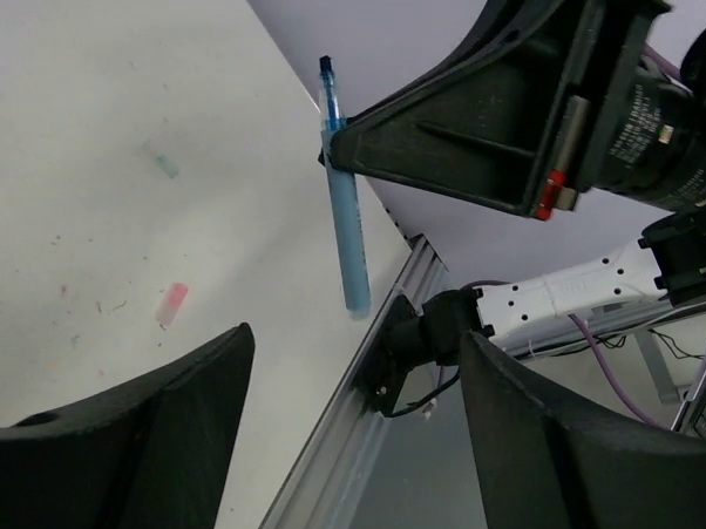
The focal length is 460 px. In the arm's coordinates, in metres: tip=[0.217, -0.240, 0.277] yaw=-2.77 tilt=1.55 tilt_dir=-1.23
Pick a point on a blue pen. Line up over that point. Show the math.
Blue pen: pixel (343, 187)
Spot straight below the gripper: (47, 475)
Error right in the picture ≈ -0.014 m (measured in the arm's xy plane; from this camera angle, the point appears right of the landing spot)
Error up in the picture ≈ 0.059 m
Picture right, in the arm's axes = (cos(yaw), sin(yaw)) = (cos(-2.77), sin(-2.77)) = (-0.932, -0.363)
Picture up, in the arm's axes = (-sin(yaw), cos(yaw)) = (0.363, -0.932)
Move = error right × picture right + error up × picture up = -0.014 × (-0.932, -0.363) + 0.059 × (0.363, -0.932) = (0.034, -0.050) m
New position = tip + move = (0.217, -0.240) + (0.034, -0.050) = (0.251, -0.290) m
Length of the move = √(0.034² + (-0.050)²) = 0.060 m
Lined up already (within 0.02 m)? 0.060 ≥ 0.02, so no
